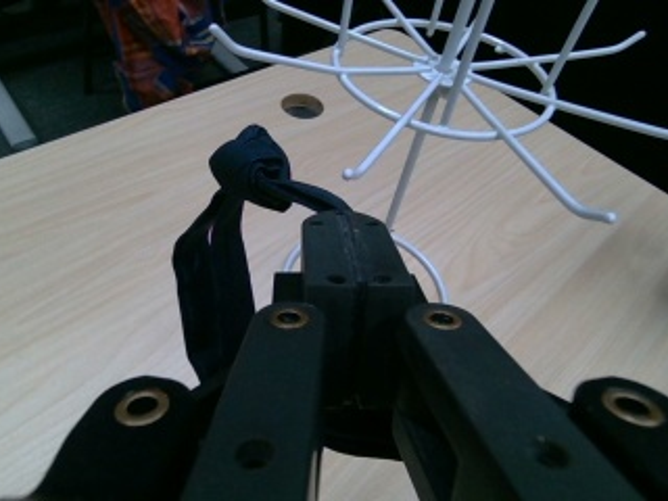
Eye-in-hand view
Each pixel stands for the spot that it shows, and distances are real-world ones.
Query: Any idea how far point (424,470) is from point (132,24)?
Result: 110.0 cm
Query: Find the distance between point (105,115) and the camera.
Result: 141.0 cm
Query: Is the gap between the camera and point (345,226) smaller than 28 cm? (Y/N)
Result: Y
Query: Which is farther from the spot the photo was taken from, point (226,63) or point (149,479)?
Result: Point (226,63)
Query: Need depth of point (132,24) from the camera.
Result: 93.6 cm
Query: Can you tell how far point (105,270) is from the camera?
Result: 34.7 cm
